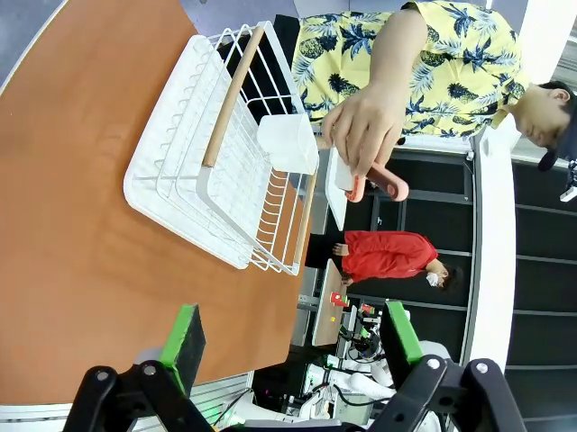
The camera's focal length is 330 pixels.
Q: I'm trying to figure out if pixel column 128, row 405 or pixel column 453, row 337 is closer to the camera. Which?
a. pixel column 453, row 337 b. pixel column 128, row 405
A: b
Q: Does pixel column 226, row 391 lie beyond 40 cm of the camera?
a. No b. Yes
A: b
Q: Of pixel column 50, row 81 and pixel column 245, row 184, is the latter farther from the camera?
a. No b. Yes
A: b
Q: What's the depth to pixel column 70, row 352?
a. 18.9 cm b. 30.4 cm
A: b
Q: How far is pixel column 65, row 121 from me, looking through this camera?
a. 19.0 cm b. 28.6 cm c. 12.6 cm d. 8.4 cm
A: b
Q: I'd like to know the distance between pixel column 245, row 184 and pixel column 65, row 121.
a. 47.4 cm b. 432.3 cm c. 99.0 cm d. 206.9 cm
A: a
